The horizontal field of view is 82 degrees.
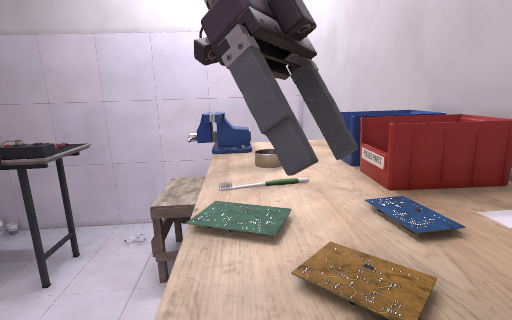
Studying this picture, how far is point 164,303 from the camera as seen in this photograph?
266 mm

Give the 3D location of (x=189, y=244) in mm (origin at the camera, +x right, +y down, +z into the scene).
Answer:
(-84, 107, 370)

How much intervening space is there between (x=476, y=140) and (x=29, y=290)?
219.5cm

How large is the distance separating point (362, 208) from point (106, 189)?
243.7cm

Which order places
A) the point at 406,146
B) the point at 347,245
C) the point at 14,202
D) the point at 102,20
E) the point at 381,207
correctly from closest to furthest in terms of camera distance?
the point at 347,245 → the point at 381,207 → the point at 406,146 → the point at 102,20 → the point at 14,202

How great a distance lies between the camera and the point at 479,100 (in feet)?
2.176

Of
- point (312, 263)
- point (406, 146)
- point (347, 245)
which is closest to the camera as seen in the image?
point (312, 263)

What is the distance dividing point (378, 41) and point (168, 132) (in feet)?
5.708

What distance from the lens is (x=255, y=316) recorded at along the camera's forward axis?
24.7 centimetres

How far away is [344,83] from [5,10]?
246.9 centimetres

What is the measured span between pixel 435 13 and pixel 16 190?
9.818ft

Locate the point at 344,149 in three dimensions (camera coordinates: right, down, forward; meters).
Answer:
(0.090, -0.011, 0.297)

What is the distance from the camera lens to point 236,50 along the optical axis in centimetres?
22.1

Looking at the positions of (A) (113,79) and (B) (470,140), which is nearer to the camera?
(B) (470,140)

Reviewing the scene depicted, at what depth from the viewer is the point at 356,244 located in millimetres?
358

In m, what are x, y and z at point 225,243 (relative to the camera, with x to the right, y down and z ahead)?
(-0.039, 0.106, 0.370)

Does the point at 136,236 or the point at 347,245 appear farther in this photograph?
the point at 136,236

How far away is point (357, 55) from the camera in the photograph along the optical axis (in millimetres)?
1306

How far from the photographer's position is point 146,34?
220.3 cm

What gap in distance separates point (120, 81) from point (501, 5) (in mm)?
2294

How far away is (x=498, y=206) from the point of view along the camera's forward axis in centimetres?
45.8

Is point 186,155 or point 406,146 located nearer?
point 406,146

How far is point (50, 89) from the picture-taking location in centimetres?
224.1
